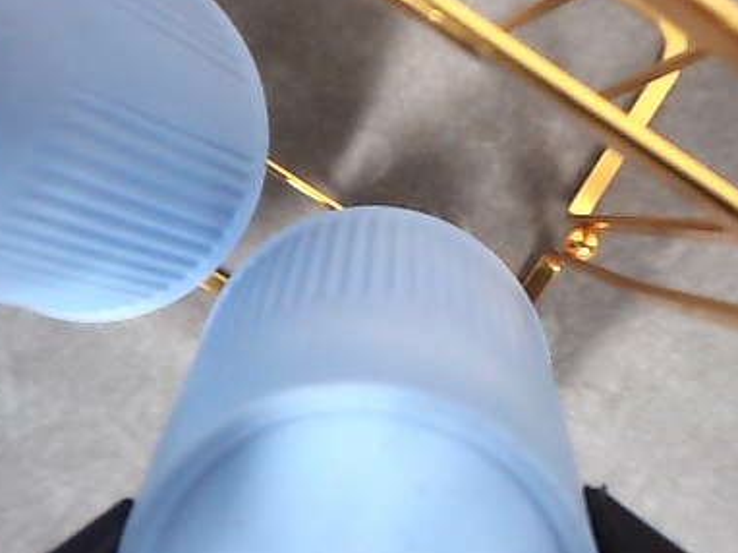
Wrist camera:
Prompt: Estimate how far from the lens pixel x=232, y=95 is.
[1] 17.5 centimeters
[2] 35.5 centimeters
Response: [1]

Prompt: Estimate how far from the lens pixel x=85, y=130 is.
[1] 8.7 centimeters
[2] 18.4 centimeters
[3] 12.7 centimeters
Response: [3]

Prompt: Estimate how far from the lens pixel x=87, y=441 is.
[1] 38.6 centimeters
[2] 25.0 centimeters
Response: [2]

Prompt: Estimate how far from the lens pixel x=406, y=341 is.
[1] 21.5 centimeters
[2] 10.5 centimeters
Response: [2]

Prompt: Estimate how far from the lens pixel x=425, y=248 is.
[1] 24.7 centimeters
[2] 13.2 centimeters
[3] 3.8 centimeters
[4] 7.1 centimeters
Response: [2]

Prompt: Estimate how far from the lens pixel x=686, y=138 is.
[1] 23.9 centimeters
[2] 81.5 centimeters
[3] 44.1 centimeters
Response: [1]

